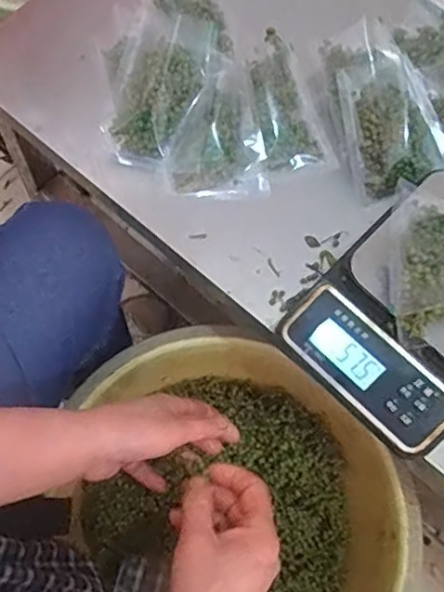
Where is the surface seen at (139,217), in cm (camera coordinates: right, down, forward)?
(-7.8, -7.4, 54.7)

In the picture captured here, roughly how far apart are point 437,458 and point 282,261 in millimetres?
205

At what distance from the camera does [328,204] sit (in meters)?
0.567

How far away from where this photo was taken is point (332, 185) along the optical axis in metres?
0.575

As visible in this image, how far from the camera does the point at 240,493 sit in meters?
0.452

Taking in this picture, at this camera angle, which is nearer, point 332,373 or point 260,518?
point 260,518

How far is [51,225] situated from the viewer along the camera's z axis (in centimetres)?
46.9

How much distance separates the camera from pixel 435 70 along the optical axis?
594mm

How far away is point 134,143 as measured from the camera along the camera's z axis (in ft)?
1.771

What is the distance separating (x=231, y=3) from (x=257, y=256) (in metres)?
0.286

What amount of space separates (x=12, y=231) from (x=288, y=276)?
9.59 inches

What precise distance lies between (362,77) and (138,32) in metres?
0.216

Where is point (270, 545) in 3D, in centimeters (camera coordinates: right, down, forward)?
(3.3, 17.3, 41.7)

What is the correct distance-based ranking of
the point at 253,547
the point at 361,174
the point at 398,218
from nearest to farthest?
the point at 253,547, the point at 398,218, the point at 361,174

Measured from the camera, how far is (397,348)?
1.616 ft

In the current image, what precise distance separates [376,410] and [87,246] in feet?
0.879

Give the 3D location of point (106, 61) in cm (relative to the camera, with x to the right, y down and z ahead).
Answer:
(-11.6, -23.3, 57.5)

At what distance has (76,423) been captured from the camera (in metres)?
0.418

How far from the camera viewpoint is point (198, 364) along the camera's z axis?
67.3 centimetres

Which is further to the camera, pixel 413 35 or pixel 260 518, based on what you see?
pixel 413 35

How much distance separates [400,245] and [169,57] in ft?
0.836

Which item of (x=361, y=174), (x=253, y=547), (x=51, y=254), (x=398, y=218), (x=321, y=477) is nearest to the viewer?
(x=253, y=547)

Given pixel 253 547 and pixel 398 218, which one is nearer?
pixel 253 547
